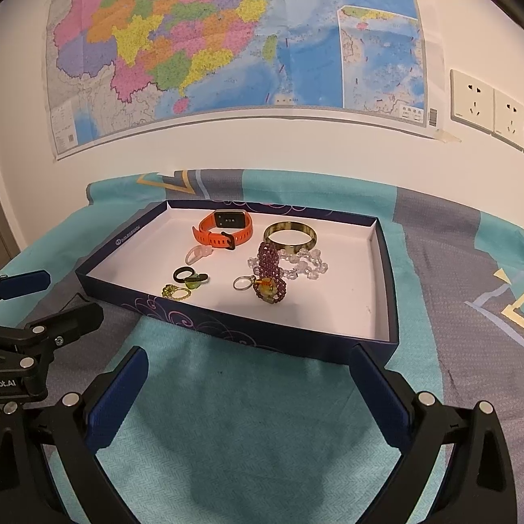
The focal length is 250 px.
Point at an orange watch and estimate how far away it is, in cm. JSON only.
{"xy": [217, 219], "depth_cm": 31.3}
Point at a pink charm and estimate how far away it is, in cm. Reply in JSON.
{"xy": [197, 252], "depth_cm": 27.3}
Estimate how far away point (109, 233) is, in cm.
35.2
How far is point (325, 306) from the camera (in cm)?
20.1
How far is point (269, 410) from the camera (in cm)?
13.7
